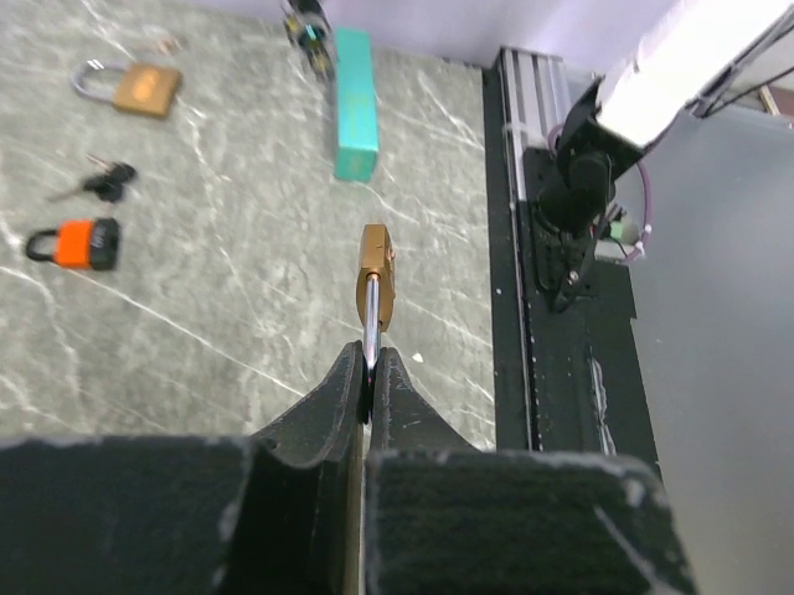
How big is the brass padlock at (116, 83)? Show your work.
Actual span: about 11.0 cm
Endpoints: (72, 76), (174, 94)
Apparent span = sqrt((174 - 72)^2 + (94 - 76)^2) = 104 px
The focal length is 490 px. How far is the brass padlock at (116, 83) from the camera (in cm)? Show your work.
Depth = focal length * actual span / apparent span = 490 * 11.0 / 104 = 51.8 cm
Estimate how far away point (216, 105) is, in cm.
52.9
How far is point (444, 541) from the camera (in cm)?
3.1
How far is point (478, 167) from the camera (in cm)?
56.8
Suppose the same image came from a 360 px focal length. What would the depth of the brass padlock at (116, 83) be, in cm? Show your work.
Depth = focal length * actual span / apparent span = 360 * 11.0 / 104 = 38.1 cm
